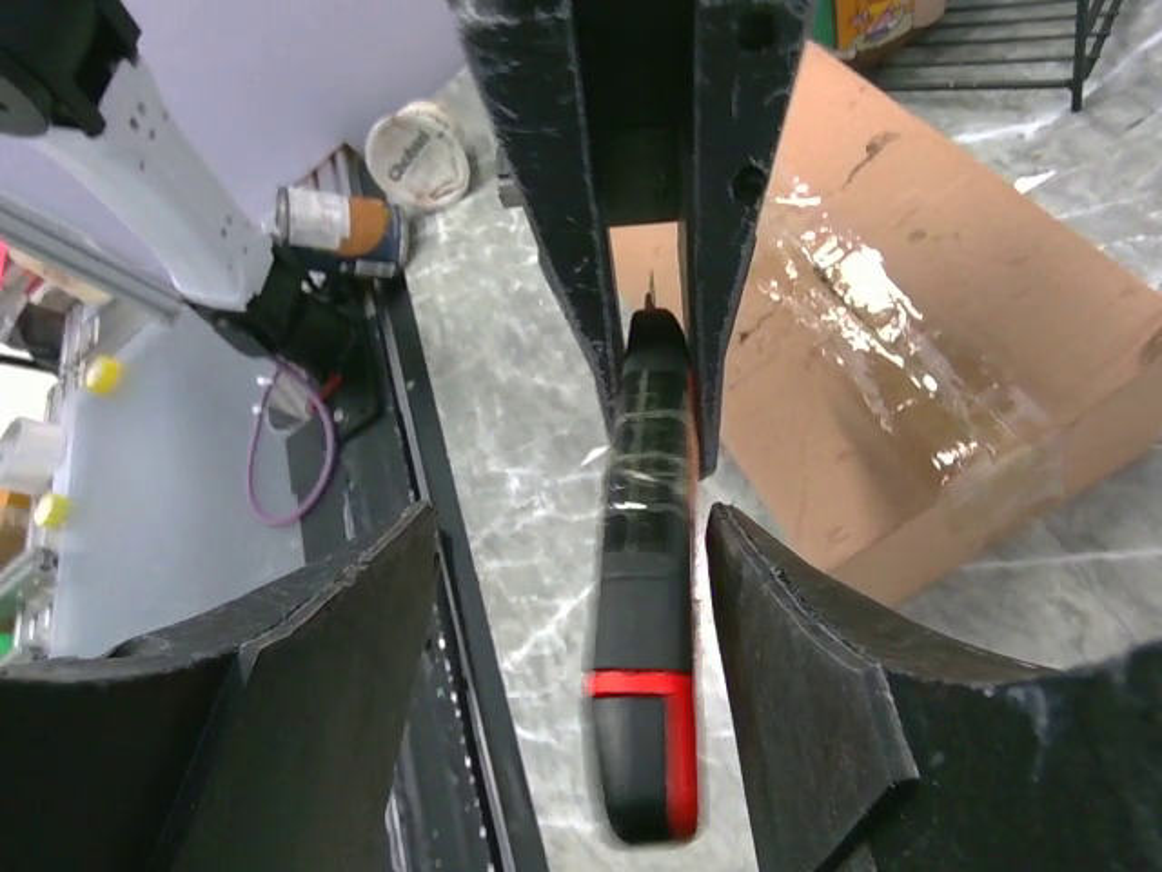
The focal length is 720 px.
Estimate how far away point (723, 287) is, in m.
0.169
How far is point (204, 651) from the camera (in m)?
0.072
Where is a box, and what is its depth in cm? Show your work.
Location: (946, 362)
Edges: (779, 524), (1017, 194)
Span in pixels = sqrt((1017 - 779)**2 + (524 - 194)**2) = 407 px
Physical span ~ 16.9 cm
Depth = focal length * physical span / span in pixels = 720 * 16.9 / 407 = 29.9 cm
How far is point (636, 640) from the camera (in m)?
0.112
